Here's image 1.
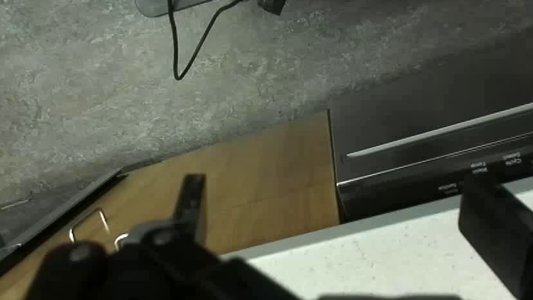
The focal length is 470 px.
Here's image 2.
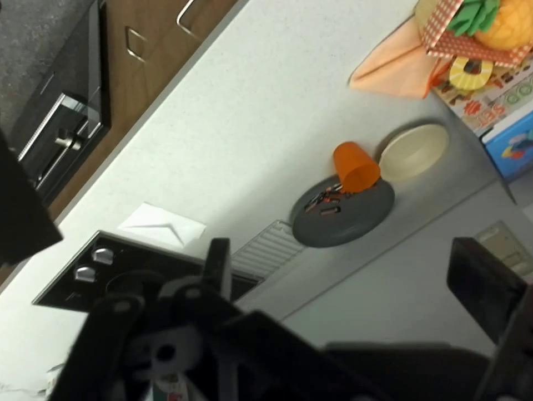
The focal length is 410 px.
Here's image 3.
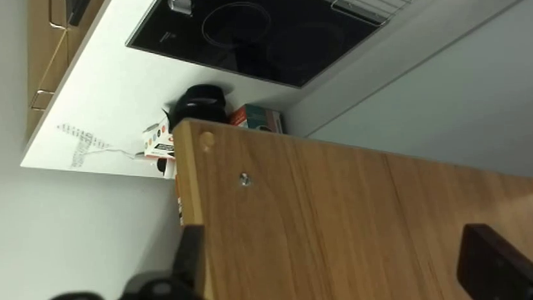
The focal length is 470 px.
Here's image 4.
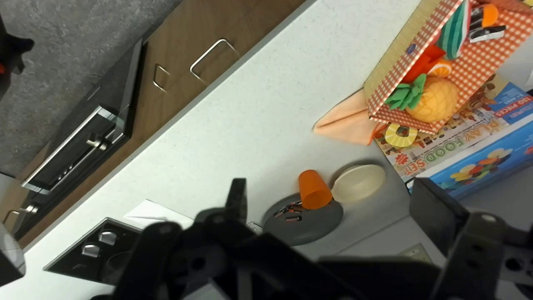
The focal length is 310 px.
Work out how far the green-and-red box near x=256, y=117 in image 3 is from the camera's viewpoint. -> 1303 millimeters
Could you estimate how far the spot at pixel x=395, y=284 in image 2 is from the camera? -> 886 millimeters
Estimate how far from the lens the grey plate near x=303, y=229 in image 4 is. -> 945 millimeters
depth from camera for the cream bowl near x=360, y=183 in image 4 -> 859 millimeters
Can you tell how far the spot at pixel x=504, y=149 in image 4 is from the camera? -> 619 millimeters
